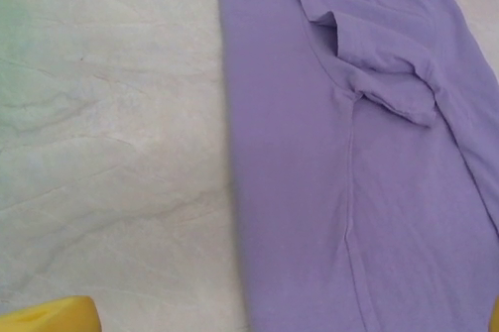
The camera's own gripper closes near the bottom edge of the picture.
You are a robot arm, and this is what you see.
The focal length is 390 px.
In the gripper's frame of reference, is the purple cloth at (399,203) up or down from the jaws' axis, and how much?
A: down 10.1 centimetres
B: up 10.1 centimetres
A

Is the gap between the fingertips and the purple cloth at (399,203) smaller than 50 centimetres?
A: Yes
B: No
A

